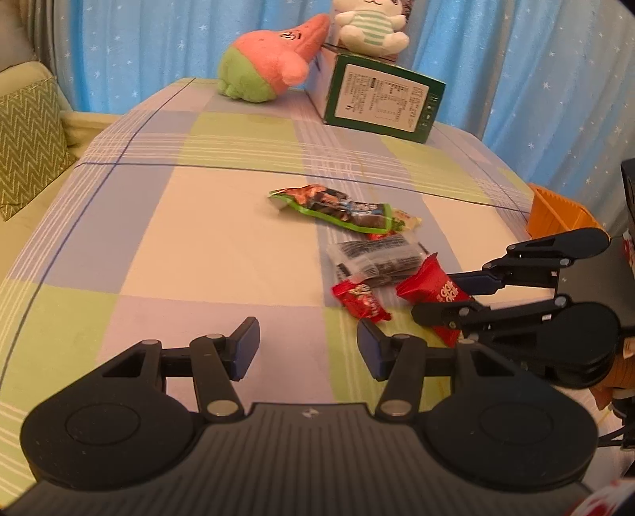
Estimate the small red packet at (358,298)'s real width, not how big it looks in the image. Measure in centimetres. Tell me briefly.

I'd say 2.0 centimetres.

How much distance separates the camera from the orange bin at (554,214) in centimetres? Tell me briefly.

I'd say 28.4 centimetres.

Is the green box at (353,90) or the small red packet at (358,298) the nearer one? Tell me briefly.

Should be the small red packet.

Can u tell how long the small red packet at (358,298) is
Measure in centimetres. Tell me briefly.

3.7 centimetres or so.

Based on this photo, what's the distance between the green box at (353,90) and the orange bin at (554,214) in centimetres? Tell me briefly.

Straight line: 34.8 centimetres.

